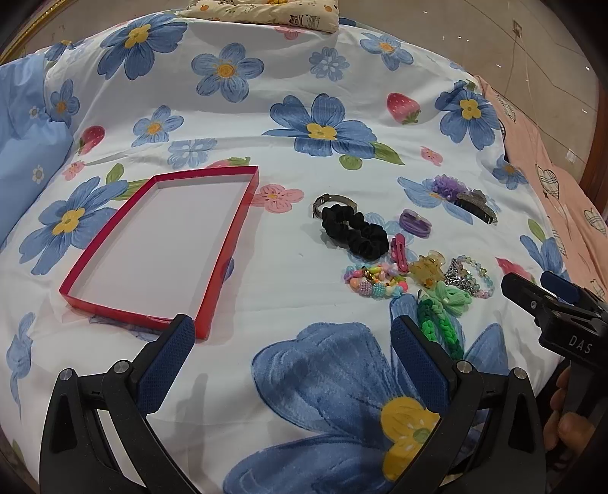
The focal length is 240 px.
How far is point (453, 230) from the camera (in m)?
0.303
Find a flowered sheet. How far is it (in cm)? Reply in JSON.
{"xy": [296, 395], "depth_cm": 14.3}
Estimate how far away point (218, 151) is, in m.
0.451
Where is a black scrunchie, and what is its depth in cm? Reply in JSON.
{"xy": [366, 239], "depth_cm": 25.6}
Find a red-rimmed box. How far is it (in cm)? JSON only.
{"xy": [159, 258], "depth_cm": 25.2}
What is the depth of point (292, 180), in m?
0.377
